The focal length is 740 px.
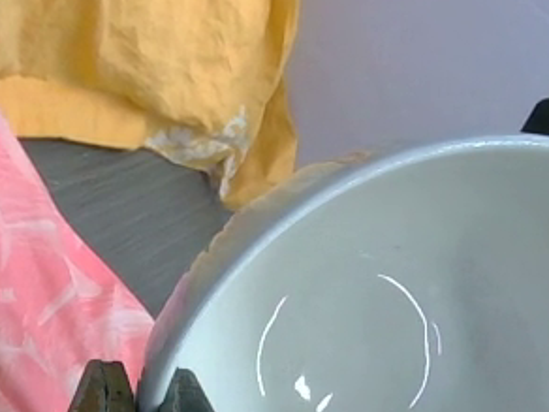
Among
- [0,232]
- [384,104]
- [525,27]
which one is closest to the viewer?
[0,232]

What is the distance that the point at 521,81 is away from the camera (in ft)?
2.407

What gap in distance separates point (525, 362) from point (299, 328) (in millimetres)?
55

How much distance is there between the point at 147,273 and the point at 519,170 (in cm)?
51.2

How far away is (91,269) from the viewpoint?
527mm

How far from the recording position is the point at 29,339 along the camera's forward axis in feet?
1.384

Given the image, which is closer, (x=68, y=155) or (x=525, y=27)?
(x=68, y=155)

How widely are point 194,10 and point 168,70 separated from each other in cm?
5.3

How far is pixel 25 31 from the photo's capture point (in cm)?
49.0

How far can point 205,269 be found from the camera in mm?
131

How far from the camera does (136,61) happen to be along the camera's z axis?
0.586 m

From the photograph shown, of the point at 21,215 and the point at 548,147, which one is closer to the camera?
the point at 548,147

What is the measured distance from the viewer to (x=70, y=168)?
1.950 ft

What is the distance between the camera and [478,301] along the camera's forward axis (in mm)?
185

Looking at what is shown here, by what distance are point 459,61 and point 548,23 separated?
0.078 m

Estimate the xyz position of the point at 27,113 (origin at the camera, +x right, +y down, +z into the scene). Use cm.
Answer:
(-18.6, -7.0, 54.5)

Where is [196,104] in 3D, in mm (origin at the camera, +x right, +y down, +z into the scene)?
(-71, -90, 670)

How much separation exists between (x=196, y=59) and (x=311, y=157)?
21.3 cm

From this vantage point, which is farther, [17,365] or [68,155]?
[68,155]

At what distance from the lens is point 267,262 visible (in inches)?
6.68

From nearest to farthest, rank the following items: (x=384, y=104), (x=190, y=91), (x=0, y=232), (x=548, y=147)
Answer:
(x=548, y=147) → (x=0, y=232) → (x=190, y=91) → (x=384, y=104)

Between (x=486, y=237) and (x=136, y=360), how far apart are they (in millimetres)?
390

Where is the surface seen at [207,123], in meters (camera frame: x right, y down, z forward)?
(-0.064, -0.076, 0.697)
